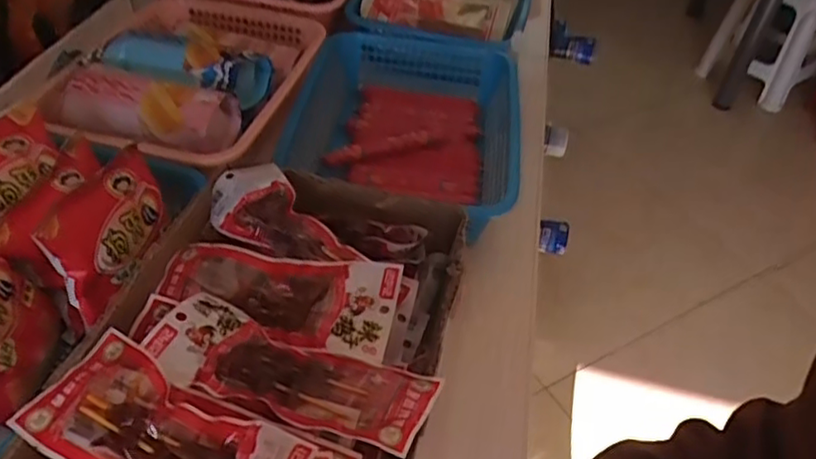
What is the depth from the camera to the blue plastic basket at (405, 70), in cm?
76.1
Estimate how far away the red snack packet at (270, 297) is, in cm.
51.2
